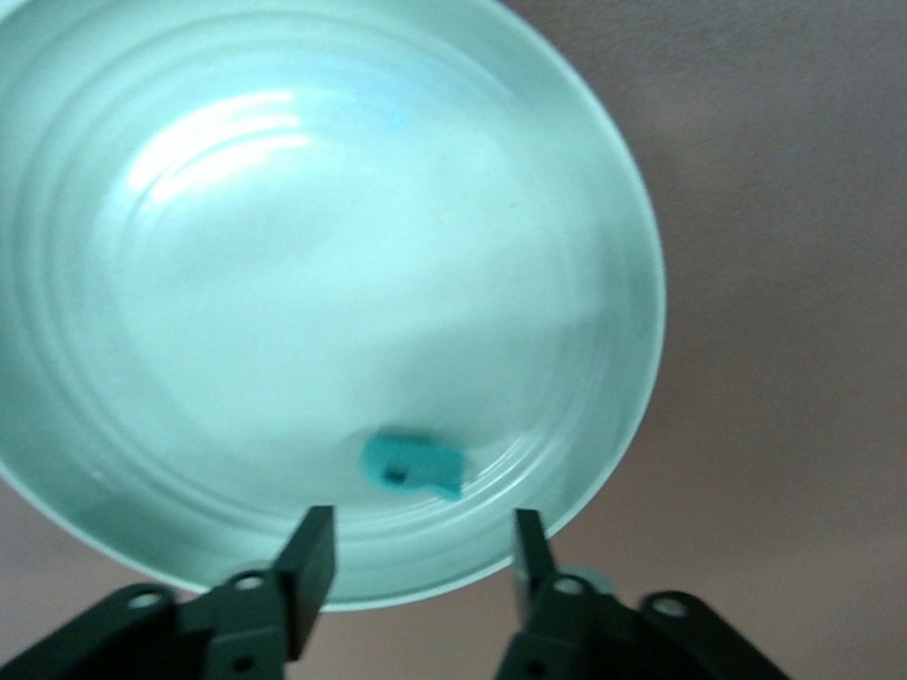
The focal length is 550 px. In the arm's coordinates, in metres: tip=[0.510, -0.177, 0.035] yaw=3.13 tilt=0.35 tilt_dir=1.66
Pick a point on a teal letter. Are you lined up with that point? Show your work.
Teal letter: at (413, 465)
Where the gripper would land: (424, 498)
Error right in the image ≈ -0.003 m
Error up in the image ≈ 0.012 m
Image right, in the arm's axes = (cos(yaw), sin(yaw)) = (cos(3.13), sin(3.13)) = (-1.000, 0.012)
Image up, in the arm's axes = (-sin(yaw), cos(yaw)) = (-0.012, -1.000)
Move = error right * image right + error up * image up = -0.003 * (-1.000, 0.012) + 0.012 * (-0.012, -1.000) = (0.003, -0.012) m
New position = tip + move = (0.510, -0.177) + (0.003, -0.012) = (0.513, -0.189) m
Length of the move = sqrt(0.003^2 + (-0.012)^2) = 0.012 m
Lined up (within 0.02 m)? 0.012 < 0.02, so yes
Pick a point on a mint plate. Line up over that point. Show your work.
Mint plate: at (597, 184)
Where the gripper would land: (424, 498)
Error right in the image ≈ 0.049 m
Error up in the image ≈ 0.104 m
Image right, in the arm's axes = (cos(yaw), sin(yaw)) = (cos(3.13), sin(3.13)) = (-1.000, 0.012)
Image up, in the arm's axes = (-sin(yaw), cos(yaw)) = (-0.012, -1.000)
Move = error right * image right + error up * image up = 0.049 * (-1.000, 0.012) + 0.104 * (-0.012, -1.000) = (-0.050, -0.103) m
New position = tip + move = (0.510, -0.177) + (-0.050, -0.103) = (0.460, -0.280) m
Length of the move = sqrt((-0.050)^2 + (-0.103)^2) = 0.114 m
Lined up before moving (within 0.02 m)? 0.114 >= 0.02, so no
